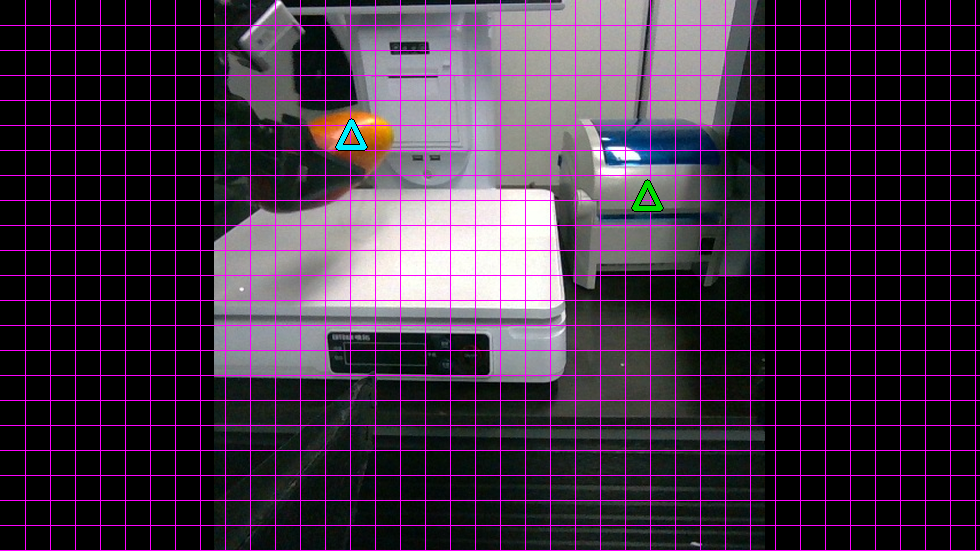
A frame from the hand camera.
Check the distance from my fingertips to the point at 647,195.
about 43.2 cm

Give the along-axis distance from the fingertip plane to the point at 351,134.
about 29.2 cm

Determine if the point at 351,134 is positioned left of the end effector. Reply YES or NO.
YES

